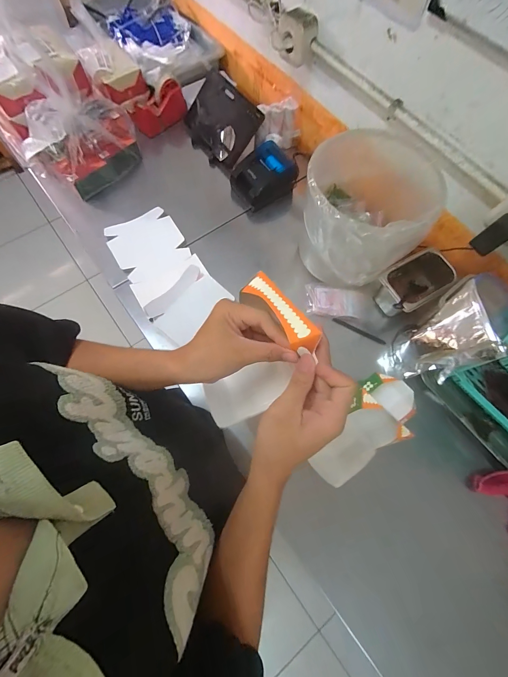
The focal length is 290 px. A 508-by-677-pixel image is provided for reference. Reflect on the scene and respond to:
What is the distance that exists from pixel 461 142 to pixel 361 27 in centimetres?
30.5

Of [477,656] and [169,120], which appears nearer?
[477,656]

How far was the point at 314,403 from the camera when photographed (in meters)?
0.294

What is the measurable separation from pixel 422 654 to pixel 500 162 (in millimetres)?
1051

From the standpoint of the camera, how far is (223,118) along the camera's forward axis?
86.0cm

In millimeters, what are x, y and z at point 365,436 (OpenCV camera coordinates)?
(213, 187, 564)

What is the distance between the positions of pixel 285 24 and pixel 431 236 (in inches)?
23.32

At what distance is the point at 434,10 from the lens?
0.485m

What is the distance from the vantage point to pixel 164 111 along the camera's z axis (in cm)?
88.8

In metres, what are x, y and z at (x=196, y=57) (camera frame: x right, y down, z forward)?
(-0.177, -0.864, 0.905)

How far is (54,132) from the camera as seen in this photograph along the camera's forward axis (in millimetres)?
709

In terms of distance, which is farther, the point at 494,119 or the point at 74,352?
the point at 494,119

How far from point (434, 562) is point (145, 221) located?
1216 mm

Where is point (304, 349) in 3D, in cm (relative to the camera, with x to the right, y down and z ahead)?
(5.1, 1.1, 30.0)

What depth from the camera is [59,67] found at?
0.709m

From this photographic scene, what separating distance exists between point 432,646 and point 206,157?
4.609 ft

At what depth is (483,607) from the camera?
0.661m

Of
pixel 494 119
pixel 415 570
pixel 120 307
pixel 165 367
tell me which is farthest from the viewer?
pixel 120 307

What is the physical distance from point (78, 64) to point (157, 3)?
49.4 centimetres

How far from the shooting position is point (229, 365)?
317 millimetres

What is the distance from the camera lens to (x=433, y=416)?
708mm

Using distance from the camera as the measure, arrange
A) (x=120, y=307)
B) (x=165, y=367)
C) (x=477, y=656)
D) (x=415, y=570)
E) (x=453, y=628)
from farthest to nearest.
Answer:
1. (x=120, y=307)
2. (x=415, y=570)
3. (x=453, y=628)
4. (x=477, y=656)
5. (x=165, y=367)
